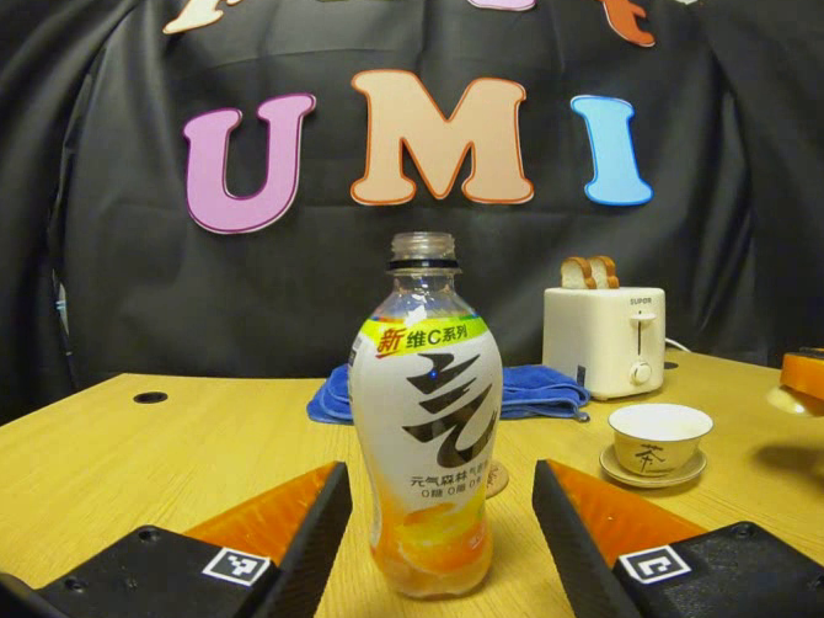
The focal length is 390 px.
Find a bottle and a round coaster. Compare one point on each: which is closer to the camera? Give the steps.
Bottle: at (423, 356), depth ≈ 13.2 cm
Round coaster: at (615, 469), depth ≈ 29.2 cm
Depths: 13.2 < 29.2
Closer to the camera: bottle
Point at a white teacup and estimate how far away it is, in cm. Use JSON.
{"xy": [658, 430], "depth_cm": 29.6}
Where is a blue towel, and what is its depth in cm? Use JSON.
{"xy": [544, 393], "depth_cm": 50.7}
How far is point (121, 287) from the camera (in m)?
0.644
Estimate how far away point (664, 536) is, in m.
0.081
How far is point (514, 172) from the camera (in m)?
0.818
